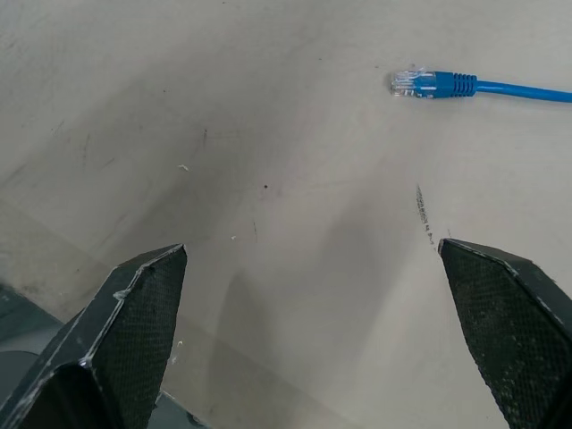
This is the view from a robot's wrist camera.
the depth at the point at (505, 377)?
7.3 cm

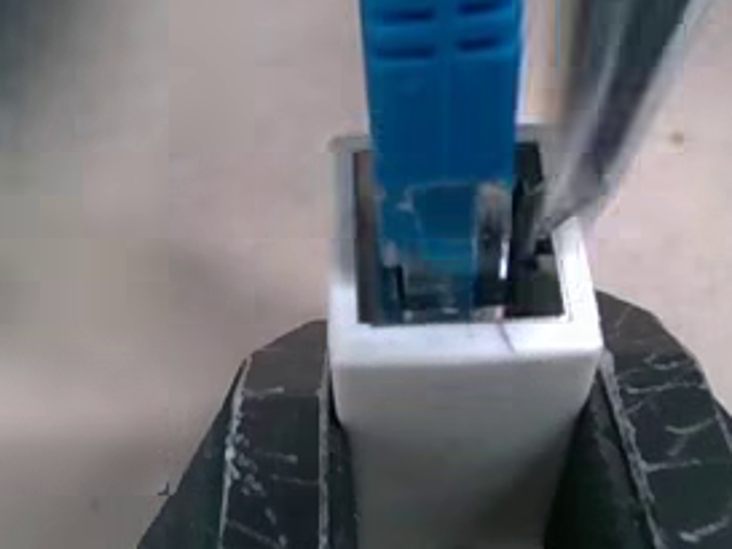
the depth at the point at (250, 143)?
11.6 cm

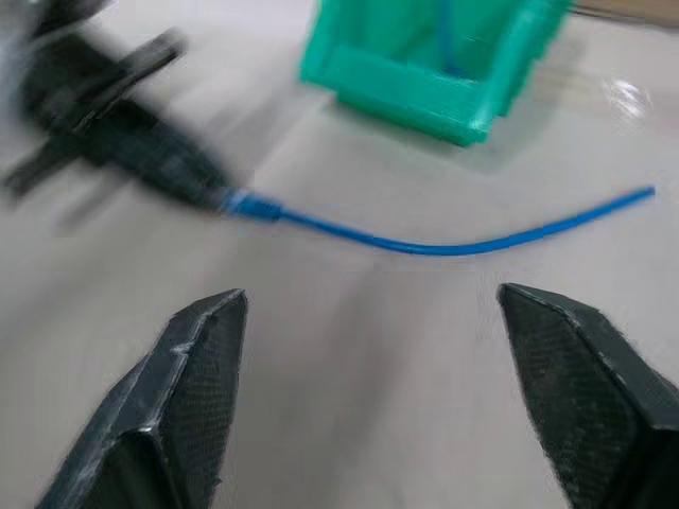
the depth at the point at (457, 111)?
21.8 cm

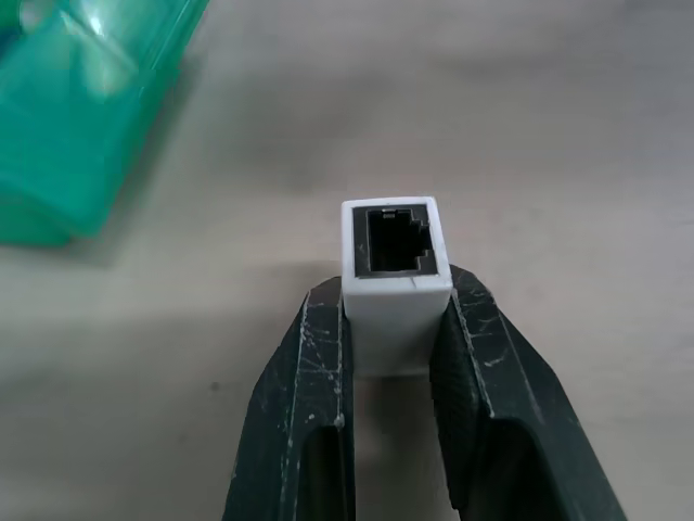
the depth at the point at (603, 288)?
10.3 cm

